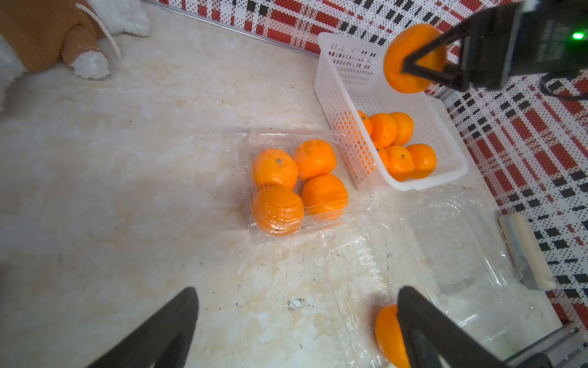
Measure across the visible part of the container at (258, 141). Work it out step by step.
Physical size ≈ 19.2 cm
Edges: (294, 131), (315, 231)
Apparent size = sqrt((315 - 294)^2 + (231 - 131)^2) = 102 px
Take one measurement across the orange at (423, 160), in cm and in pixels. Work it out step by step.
Physical size ≈ 5.0 cm
Edges: (413, 162), (436, 158)
Apparent size = sqrt((436 - 413)^2 + (162 - 158)^2) = 23 px
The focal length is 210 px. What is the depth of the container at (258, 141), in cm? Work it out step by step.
Distance = focal length * physical size / apparent size = 210 * 19.2 / 102 = 39.5 cm
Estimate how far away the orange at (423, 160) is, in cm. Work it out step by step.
Distance = focal length * physical size / apparent size = 210 * 5.0 / 23 = 45.7 cm
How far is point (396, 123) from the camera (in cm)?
45.5
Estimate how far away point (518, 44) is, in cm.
18.9
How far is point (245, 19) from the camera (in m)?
0.53
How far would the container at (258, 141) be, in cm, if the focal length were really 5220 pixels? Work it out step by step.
Distance = focal length * physical size / apparent size = 5220 * 19.2 / 102 = 982.6 cm
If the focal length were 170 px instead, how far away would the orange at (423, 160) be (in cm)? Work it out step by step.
Distance = focal length * physical size / apparent size = 170 * 5.0 / 23 = 37.0 cm
